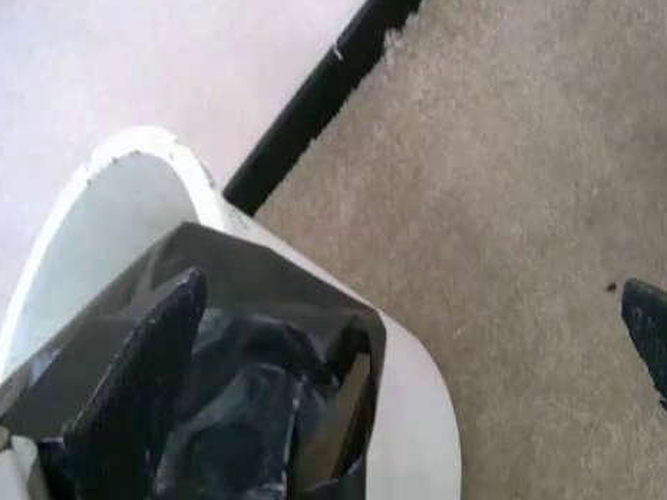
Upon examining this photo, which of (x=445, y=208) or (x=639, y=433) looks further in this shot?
(x=445, y=208)

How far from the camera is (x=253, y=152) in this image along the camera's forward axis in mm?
567

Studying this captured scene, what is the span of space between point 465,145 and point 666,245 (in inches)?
7.06

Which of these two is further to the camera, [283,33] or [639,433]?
[283,33]

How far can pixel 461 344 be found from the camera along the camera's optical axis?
1.298 ft

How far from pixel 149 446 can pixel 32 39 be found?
0.428 m

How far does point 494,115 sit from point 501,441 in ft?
0.712

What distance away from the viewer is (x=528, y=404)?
34.9 cm

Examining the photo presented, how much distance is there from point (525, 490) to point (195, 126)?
0.422 m

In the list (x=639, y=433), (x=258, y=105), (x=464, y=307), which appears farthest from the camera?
(x=258, y=105)

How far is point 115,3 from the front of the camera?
42.1 centimetres

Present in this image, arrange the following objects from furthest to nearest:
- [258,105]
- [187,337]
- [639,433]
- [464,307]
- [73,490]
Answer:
[258,105]
[464,307]
[639,433]
[187,337]
[73,490]

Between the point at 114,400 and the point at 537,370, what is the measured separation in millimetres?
337

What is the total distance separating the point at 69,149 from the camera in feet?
1.612

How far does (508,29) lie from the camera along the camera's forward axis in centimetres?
43.2

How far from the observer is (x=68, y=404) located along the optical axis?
7.5 cm

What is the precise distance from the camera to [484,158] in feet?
1.376

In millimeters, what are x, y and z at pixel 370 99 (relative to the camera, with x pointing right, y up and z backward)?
(43, 126, -525)

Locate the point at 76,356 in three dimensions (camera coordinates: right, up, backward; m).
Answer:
(-0.046, -0.014, -0.086)

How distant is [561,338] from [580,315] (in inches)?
0.74

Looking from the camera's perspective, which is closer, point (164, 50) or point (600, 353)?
point (600, 353)

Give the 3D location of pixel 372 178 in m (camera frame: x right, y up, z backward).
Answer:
(0.042, 0.057, -0.502)

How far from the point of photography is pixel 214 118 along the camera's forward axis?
52.3cm
